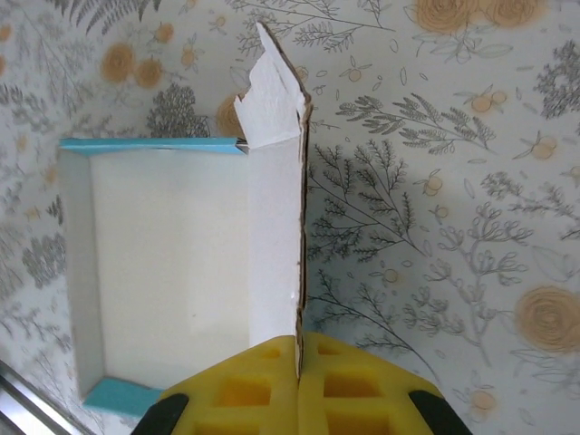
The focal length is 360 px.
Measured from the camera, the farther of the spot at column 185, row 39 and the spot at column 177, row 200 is the spot at column 185, row 39.
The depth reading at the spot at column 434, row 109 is 24.3 centimeters.
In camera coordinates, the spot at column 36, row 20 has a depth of 37.8 centimeters.
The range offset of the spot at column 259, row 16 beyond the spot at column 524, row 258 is 7.3 centimeters.
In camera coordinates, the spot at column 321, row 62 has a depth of 27.2 centimeters.
